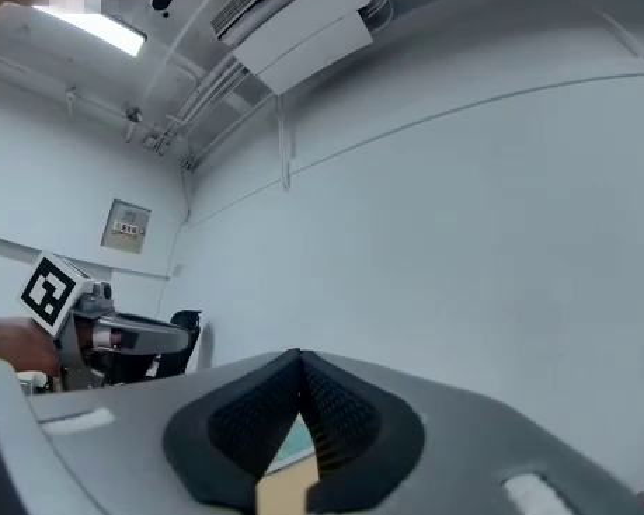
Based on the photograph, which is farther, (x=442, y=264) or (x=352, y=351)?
(x=352, y=351)

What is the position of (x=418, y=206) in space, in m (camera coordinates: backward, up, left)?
(-0.876, 0.216, -0.421)

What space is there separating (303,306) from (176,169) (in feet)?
8.282

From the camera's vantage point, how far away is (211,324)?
155.1 centimetres

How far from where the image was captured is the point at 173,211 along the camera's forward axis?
2190mm

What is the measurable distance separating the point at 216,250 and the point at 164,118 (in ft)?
5.503

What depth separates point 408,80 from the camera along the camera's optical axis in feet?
3.294

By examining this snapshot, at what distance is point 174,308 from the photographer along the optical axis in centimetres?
196.6

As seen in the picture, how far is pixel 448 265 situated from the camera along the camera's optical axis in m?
0.768

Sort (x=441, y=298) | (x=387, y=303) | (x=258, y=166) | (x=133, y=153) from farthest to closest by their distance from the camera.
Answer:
(x=133, y=153)
(x=258, y=166)
(x=387, y=303)
(x=441, y=298)

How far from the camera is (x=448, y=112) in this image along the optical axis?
2.803 ft

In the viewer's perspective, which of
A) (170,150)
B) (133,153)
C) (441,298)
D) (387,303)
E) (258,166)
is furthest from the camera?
(170,150)

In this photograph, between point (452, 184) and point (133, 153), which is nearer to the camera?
point (452, 184)

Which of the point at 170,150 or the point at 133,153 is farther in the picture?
the point at 170,150

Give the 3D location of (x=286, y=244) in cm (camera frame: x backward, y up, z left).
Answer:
(-125.8, 7.6, 21.0)

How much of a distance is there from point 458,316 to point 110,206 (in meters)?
2.966

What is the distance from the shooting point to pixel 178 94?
1552mm

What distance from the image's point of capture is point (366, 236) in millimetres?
987

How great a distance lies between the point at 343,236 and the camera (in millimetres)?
1060

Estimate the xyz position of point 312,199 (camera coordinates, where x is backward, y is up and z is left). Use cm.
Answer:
(-122.4, 33.9, 5.5)

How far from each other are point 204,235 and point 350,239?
5.186 ft

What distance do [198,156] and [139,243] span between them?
1.268 metres

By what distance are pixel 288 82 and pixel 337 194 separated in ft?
3.320
